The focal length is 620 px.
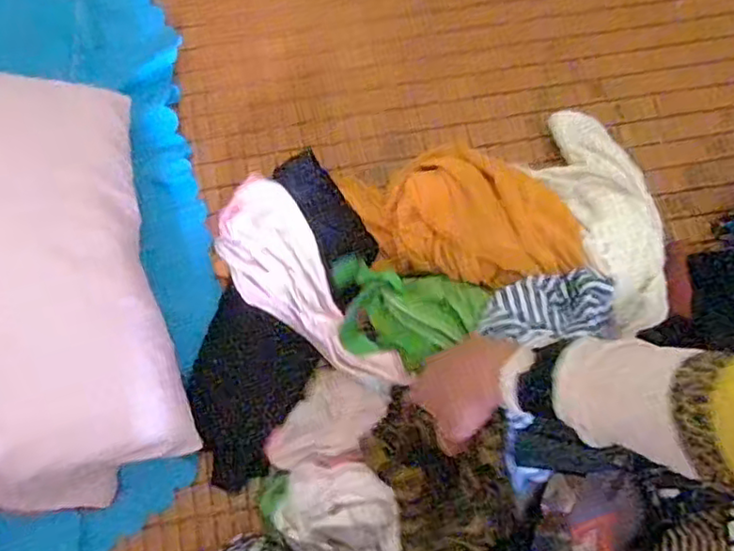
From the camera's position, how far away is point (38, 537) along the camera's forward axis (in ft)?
2.138

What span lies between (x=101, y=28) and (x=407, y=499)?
0.713 m

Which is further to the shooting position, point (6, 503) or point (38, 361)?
point (6, 503)

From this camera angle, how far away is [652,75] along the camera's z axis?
2.797 ft

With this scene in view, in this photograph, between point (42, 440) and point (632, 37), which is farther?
point (632, 37)

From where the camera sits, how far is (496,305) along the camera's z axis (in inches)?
24.51

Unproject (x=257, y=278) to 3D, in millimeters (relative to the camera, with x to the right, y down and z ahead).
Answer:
(-124, 4, 702)

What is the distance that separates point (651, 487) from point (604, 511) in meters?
0.045

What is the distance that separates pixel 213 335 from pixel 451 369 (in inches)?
11.39

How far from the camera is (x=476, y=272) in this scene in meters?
0.661

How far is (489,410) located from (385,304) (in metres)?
0.164

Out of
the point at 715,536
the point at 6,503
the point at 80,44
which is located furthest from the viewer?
the point at 80,44

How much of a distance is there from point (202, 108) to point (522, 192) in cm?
43.8

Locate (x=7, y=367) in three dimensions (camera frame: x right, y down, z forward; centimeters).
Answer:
(-32.0, 8.2, 54.4)

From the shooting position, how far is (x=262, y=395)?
27.82 inches

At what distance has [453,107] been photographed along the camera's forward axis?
835mm

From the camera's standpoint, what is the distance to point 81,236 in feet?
1.912

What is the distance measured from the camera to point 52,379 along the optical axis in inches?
21.93

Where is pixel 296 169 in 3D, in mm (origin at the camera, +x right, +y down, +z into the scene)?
(-82, -122, 715)

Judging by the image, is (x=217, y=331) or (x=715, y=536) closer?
(x=715, y=536)

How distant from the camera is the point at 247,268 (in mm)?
704

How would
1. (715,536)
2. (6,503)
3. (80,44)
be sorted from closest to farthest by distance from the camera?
(715,536) → (6,503) → (80,44)

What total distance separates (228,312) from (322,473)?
216 millimetres
